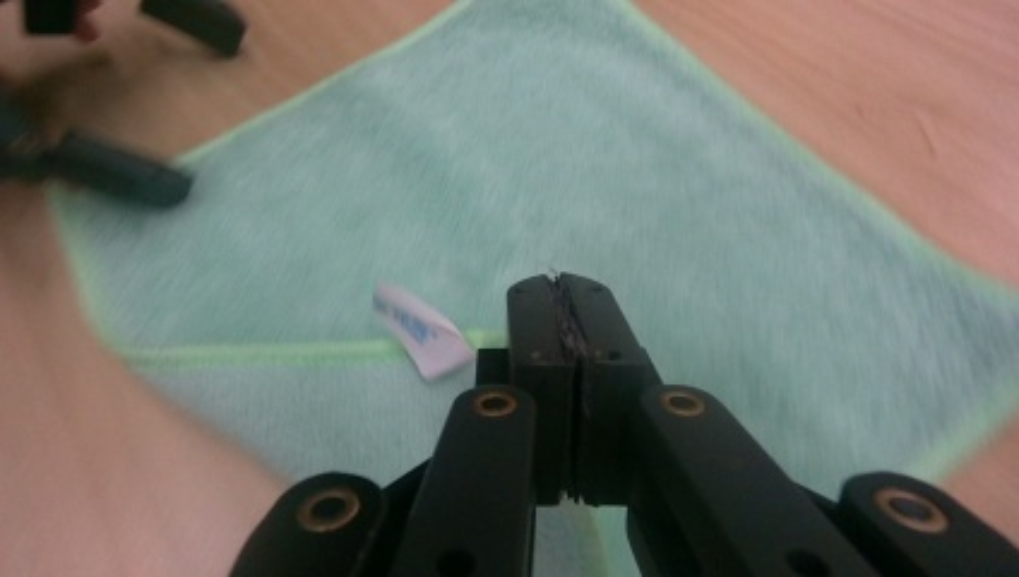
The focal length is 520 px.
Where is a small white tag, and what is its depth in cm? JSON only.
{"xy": [433, 342], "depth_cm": 17.1}
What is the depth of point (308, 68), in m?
0.238
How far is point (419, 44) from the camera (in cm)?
23.8
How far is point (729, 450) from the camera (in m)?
0.062
